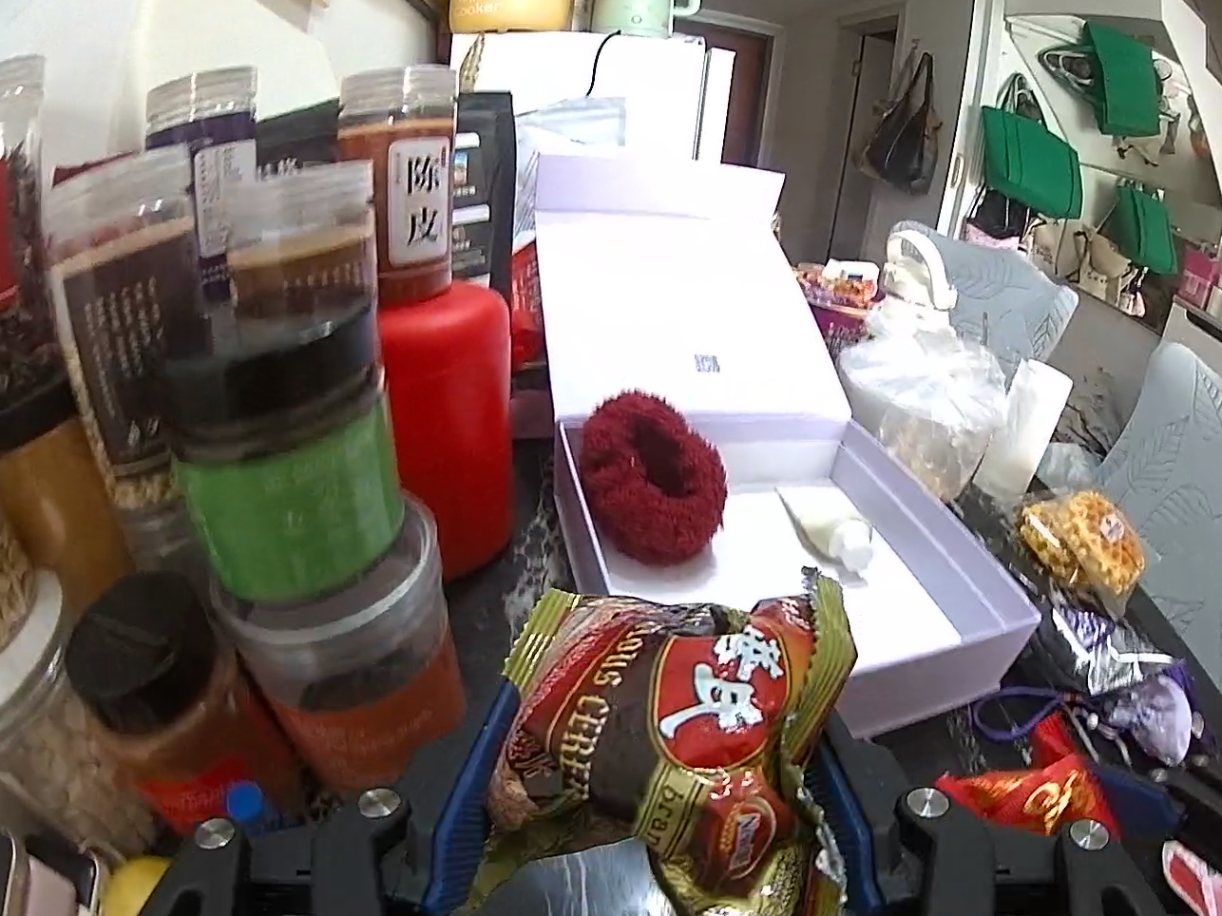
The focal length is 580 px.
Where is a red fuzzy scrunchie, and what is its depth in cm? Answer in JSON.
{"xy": [657, 483], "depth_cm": 34.2}
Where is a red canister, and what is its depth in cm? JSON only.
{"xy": [446, 346], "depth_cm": 24.9}
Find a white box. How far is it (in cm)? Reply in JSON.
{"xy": [673, 295], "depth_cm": 43.0}
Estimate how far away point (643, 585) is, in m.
0.34
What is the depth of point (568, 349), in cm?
38.9
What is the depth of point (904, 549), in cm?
37.5
